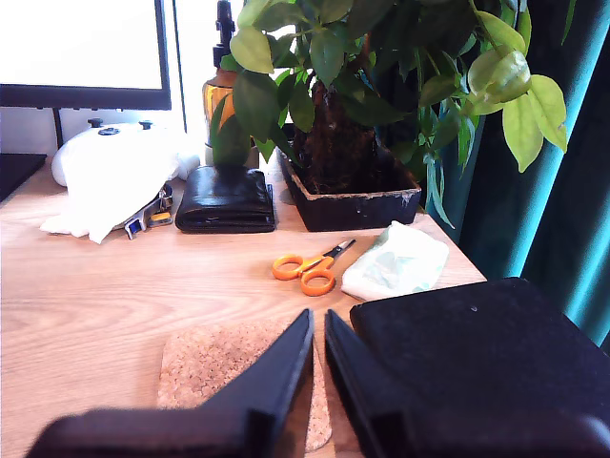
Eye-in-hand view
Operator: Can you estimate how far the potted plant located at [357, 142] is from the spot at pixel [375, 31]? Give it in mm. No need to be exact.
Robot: 135 millimeters.
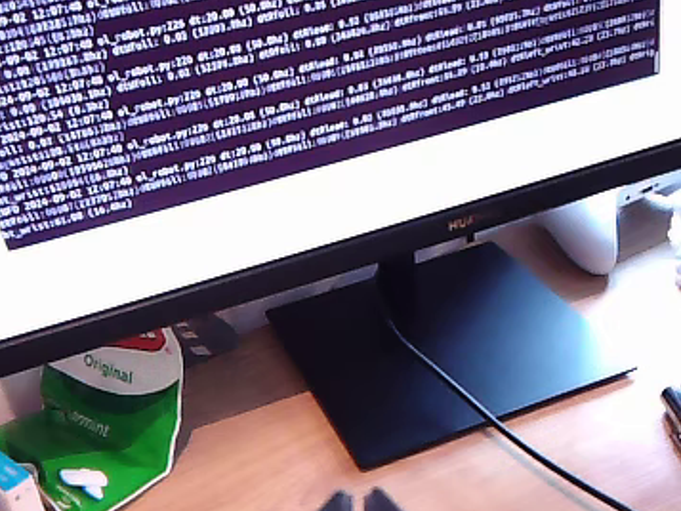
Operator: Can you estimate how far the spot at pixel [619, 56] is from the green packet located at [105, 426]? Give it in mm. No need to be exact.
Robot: 360 millimeters.
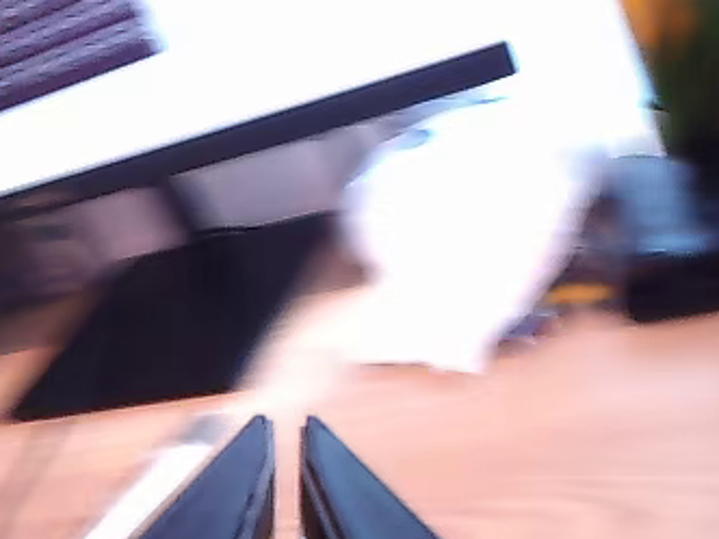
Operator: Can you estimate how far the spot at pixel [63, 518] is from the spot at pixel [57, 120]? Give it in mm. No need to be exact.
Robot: 203 millimeters.
